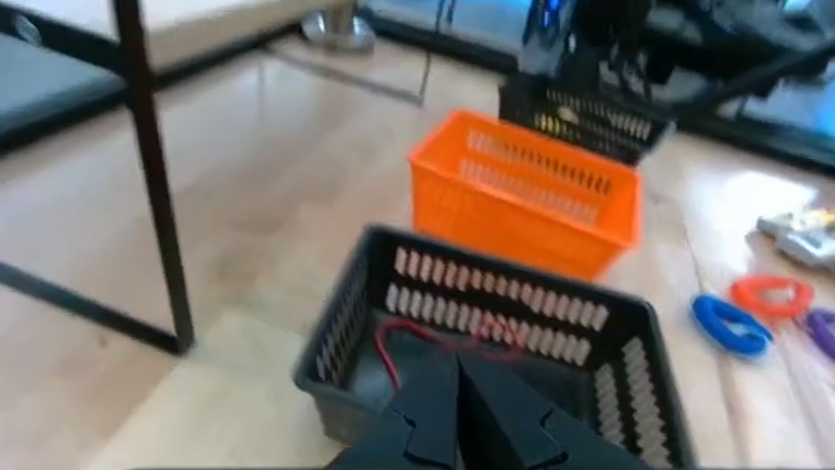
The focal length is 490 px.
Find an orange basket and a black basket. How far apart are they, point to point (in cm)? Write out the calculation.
Orange basket: pixel (533, 218), depth ≈ 30.4 cm
Black basket: pixel (594, 130), depth ≈ 44.2 cm
Difference across the image ≈ 13.3 cm
Depth difference = 44.2 − 30.4 = 13.8 cm
Total distance = √(difference across the image² + depth difference²) = √(13.3² + 13.8²) = 19.2 cm
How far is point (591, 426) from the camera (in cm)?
25.2
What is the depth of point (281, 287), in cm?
29.2
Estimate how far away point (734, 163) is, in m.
0.589
